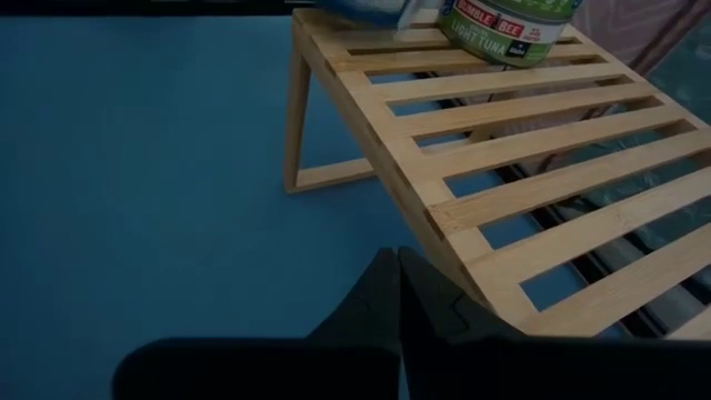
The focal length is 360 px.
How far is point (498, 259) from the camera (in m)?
0.14
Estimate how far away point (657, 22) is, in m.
1.24
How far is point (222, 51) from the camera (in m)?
0.46
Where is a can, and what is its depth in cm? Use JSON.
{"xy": [507, 31], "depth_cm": 21.7}
